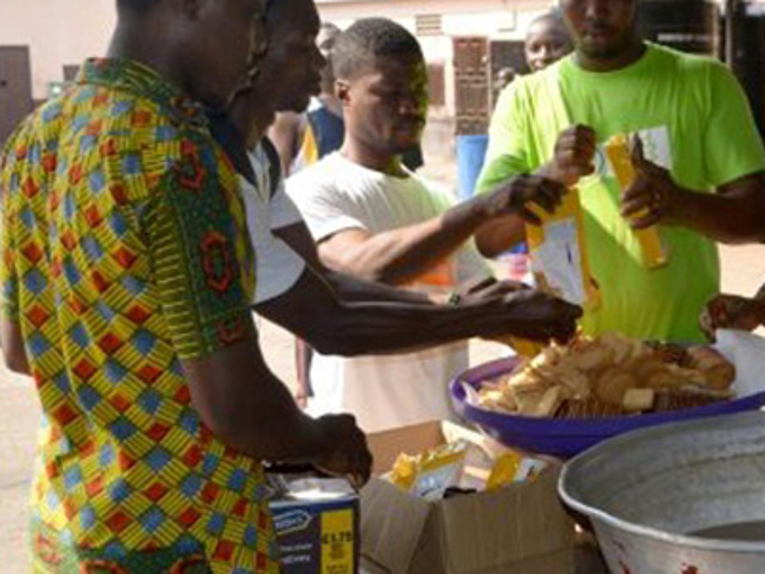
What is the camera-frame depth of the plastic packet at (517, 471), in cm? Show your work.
Opposite edges: (484, 480), (543, 463)
True size across the line of sight ≈ 9.9 cm
Apparent size = √((543 - 484)² + (480 - 463)²) = 61 px
Focal length ≈ 1390 px
Distance from the camera = focal length × true size / apparent size = 1390 × 9.9 / 61 = 225.6 cm
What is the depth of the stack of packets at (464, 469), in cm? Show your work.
Opposite edges: (393, 485), (539, 459)
True size across the line of sight ≈ 23.8 cm
Apparent size = √((539 - 393)² + (485 - 459)²) = 148 px
Distance from the camera = focal length × true size / apparent size = 1390 × 23.8 / 148 = 223.5 cm
